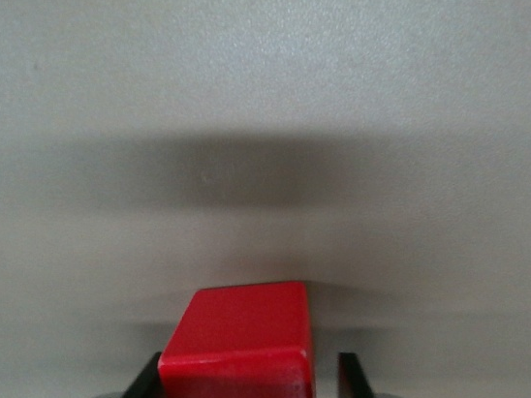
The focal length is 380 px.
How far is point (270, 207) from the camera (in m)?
0.152
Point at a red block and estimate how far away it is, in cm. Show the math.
Position in the image: (235, 365)
Edges: (160, 378), (311, 367)
Apparent size = sqrt((311 - 160)^2 + (378 - 367)^2) = 151 px
Physical size ≈ 4.8 cm
Distance from the camera = focal length * physical size / apparent size = 380 * 4.8 / 151 = 12.1 cm
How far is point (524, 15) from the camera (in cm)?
12.7
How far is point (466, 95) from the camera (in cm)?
13.6
